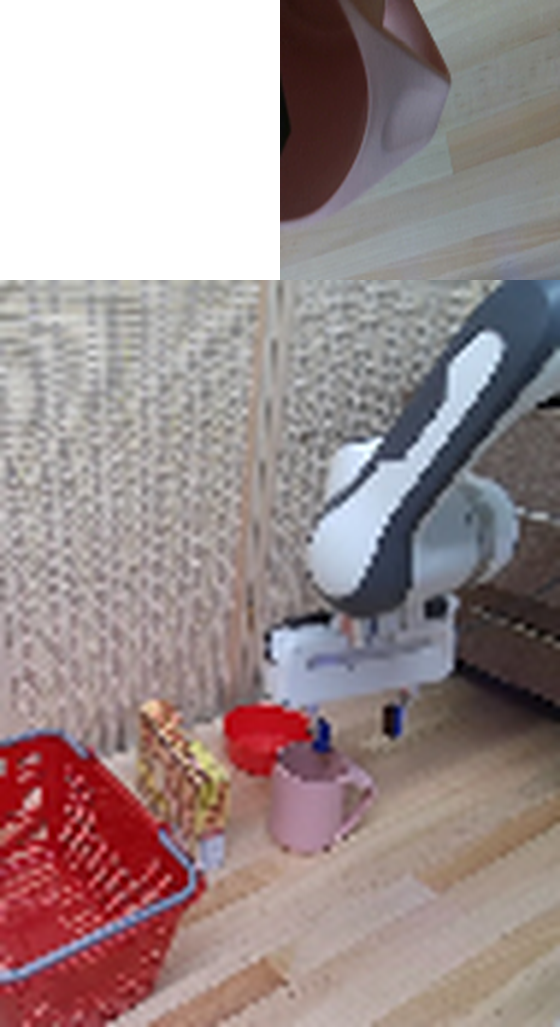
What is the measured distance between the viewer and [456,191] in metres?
0.247

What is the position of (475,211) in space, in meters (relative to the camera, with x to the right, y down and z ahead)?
(0.053, 0.051, 0.259)

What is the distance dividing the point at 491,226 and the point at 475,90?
0.382 feet

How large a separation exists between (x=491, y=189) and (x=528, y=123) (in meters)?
0.057

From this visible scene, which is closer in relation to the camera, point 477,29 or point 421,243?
point 477,29

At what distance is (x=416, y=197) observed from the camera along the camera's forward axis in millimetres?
248

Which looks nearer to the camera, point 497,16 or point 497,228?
point 497,16

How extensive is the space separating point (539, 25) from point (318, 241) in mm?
240

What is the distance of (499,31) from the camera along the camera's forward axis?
0.185 meters

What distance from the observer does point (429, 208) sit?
25.5 centimetres

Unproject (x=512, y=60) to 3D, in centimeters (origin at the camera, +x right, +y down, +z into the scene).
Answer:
(6.6, -4.2, 19.5)

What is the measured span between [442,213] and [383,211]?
0.184ft

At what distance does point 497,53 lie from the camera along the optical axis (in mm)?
192

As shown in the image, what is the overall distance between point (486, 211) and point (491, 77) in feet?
0.344

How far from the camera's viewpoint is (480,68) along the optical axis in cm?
19.6

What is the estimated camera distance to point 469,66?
195 mm

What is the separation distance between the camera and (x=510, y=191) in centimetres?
24.9

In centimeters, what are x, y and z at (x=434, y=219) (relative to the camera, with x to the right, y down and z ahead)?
(1.3, 5.9, 26.2)

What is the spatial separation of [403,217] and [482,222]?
0.253 ft

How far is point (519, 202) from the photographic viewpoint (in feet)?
0.839
